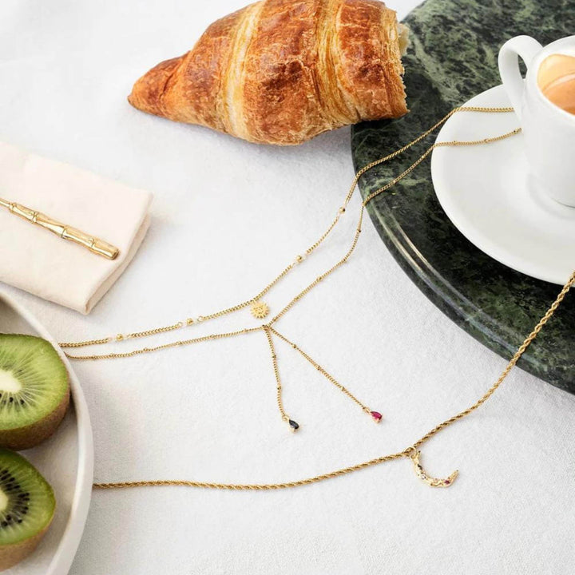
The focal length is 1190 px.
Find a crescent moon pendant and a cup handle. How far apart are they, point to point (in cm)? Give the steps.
Crescent moon pendant: pixel (429, 477), depth: about 49.2 cm
Cup handle: pixel (513, 66), depth: about 53.1 cm
Difference in the image plane: about 18.2 cm
Depth difference = 53.1 - 49.2 = 3.9 cm
Straight-line distance = sqrt(difference in the image plane^2 + depth difference^2) = sqrt(18.2^2 + 3.9^2) = 18.6 cm
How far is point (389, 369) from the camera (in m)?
0.523
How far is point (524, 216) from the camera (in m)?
0.520
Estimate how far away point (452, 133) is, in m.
0.543
